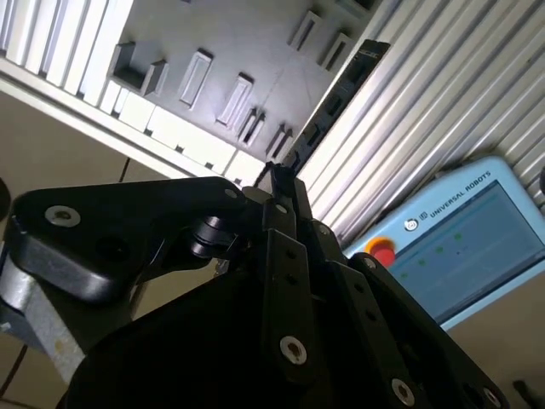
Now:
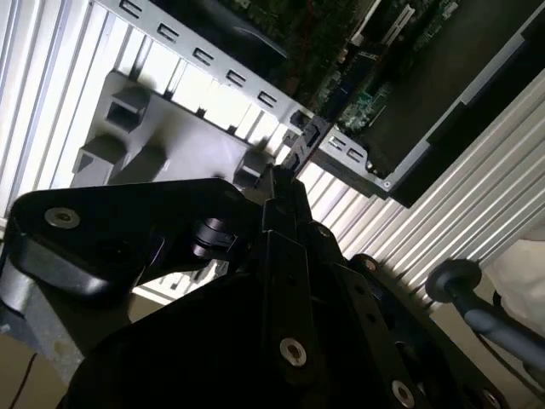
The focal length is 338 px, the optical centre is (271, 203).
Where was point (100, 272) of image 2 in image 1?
on the gripper
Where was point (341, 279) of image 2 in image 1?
on the gripper
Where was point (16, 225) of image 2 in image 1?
on the gripper
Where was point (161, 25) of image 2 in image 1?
out of view
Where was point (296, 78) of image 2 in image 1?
out of view
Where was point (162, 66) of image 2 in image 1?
out of view
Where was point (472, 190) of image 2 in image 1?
out of view
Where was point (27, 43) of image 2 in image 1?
out of view
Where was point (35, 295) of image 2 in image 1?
on the gripper
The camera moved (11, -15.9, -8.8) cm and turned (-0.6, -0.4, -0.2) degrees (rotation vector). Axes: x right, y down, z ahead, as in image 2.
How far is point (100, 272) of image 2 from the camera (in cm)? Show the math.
In image 1: it moves with the camera, so can't triangulate
Depth ≈ 6.5 cm
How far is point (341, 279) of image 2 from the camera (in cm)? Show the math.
In image 1: it moves with the camera, so can't triangulate
Depth ≈ 9.0 cm
